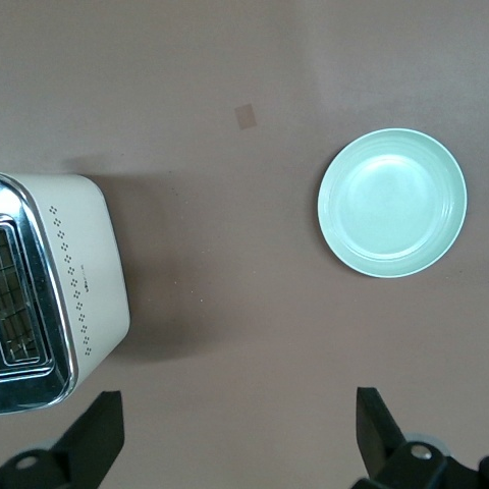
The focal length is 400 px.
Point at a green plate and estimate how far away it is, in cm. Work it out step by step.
Position in the image: (391, 196)
Opposite edges: (318, 203), (466, 203)
Span in the image = 466 - 318 = 148 px
Physical span ~ 20.0 cm
Distance from the camera = focal length * physical span / span in the image = 400 * 20.0 / 148 = 54.1 cm
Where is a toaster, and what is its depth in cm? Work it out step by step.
Position in the image: (34, 303)
Opposite edges: (33, 175), (33, 409)
Span in the image = 409 - 175 = 234 px
Physical span ~ 24.6 cm
Distance from the camera = focal length * physical span / span in the image = 400 * 24.6 / 234 = 42.1 cm
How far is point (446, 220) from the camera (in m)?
0.540
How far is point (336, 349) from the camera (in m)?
0.587
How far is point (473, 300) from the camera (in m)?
0.571
